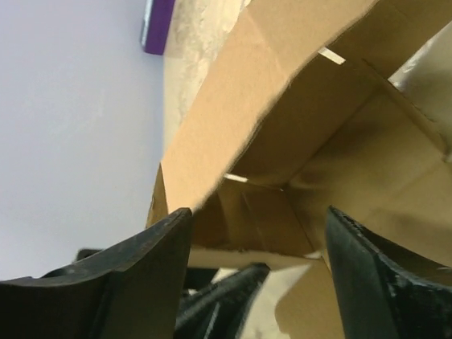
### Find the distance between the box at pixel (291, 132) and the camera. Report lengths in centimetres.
around 21.3 cm

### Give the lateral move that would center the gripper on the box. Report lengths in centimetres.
2.3 cm right

